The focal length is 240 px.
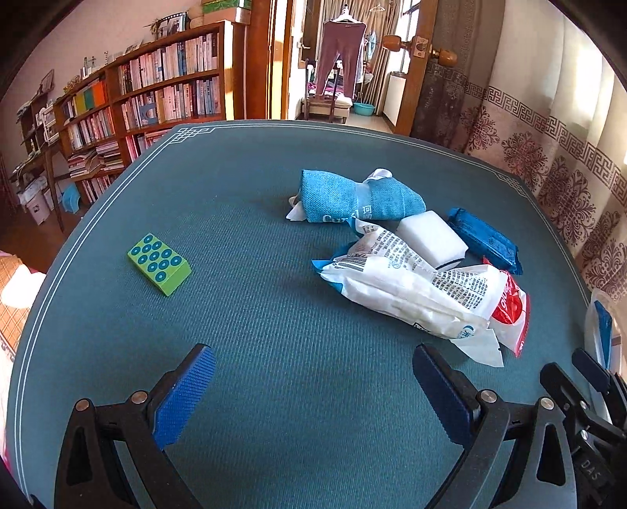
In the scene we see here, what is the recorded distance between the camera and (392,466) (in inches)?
4.08

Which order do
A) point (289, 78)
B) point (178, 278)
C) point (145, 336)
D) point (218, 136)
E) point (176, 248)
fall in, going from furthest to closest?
point (289, 78), point (218, 136), point (176, 248), point (178, 278), point (145, 336)

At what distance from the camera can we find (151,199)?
22.5 centimetres

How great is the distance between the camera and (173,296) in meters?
0.159

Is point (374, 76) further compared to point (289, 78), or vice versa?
point (374, 76)

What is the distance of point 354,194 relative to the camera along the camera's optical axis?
0.627 feet

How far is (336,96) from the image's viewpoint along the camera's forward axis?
2.298 metres

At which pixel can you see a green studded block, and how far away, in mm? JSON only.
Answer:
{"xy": [160, 264], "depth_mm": 156}

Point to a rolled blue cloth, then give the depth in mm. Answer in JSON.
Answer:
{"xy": [359, 197], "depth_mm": 190}

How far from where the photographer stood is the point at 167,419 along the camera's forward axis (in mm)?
61

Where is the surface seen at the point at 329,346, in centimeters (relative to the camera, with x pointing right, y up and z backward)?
(0.9, -4.5, -14.9)

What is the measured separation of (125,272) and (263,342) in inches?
5.70

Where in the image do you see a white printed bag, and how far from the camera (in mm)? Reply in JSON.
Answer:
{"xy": [415, 296], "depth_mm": 133}

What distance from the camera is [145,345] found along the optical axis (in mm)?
134

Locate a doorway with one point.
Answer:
(341, 58)

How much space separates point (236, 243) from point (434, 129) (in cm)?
83.2

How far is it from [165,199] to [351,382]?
25.8 centimetres

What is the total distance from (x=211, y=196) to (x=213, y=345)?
16.2 cm

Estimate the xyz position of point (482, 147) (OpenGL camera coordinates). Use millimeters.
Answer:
(461, 354, -476)

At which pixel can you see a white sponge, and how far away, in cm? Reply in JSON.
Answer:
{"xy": [431, 239], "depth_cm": 17.6}

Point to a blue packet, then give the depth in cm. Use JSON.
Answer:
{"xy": [486, 240], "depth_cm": 19.3}

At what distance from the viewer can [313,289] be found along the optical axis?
0.569 ft

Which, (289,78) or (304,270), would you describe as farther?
(289,78)
